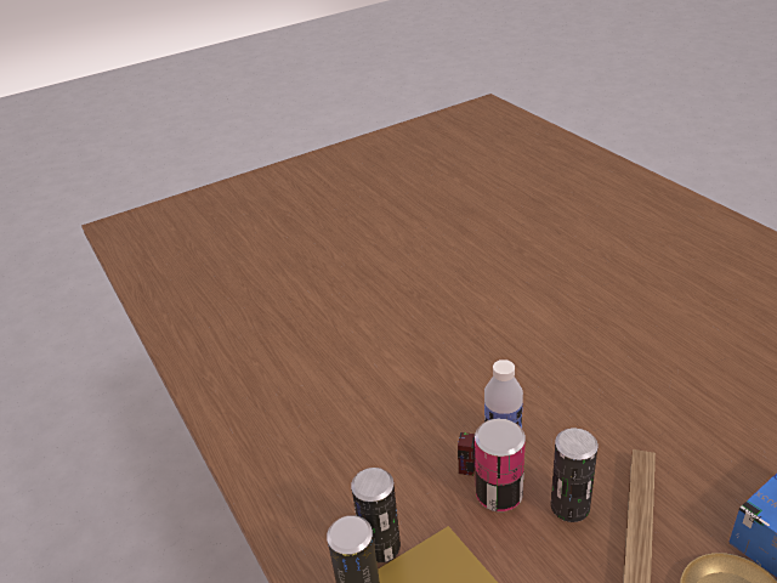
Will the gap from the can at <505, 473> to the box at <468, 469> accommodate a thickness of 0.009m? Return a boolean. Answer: true
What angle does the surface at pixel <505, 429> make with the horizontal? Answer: 0°
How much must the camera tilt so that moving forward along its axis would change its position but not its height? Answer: 36°
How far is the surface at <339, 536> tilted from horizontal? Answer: 0°
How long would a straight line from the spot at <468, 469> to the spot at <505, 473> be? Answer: 0.109m
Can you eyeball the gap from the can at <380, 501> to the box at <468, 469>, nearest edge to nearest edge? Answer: 0.136m
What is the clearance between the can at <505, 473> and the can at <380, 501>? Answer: 0.125m
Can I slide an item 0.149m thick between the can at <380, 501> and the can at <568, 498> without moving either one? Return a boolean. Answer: true
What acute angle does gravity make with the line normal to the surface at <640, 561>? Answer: 0°
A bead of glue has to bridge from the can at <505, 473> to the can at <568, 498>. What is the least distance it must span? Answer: 0.039m
